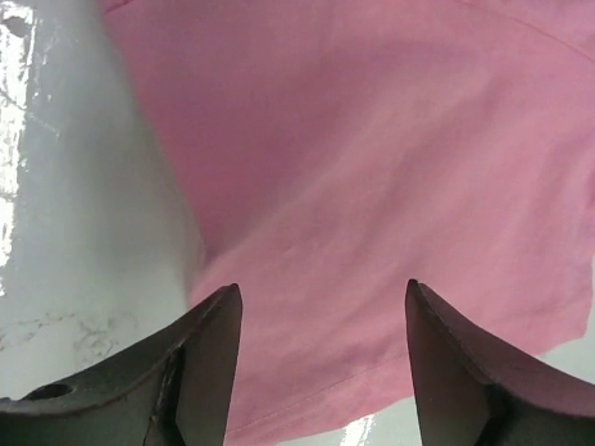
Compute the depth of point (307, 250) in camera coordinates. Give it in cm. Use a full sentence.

In this image, the depth of point (307, 250) is roughly 18.0 cm.

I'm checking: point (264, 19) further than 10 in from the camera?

no

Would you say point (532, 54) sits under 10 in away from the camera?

yes

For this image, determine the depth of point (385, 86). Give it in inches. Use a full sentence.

The camera is separated from point (385, 86) by 6.7 in.

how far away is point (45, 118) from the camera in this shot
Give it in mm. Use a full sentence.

The camera sees point (45, 118) at a depth of 142 mm.

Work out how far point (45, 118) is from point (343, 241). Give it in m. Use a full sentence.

The 3D distance between point (45, 118) and point (343, 241) comes to 0.102 m.

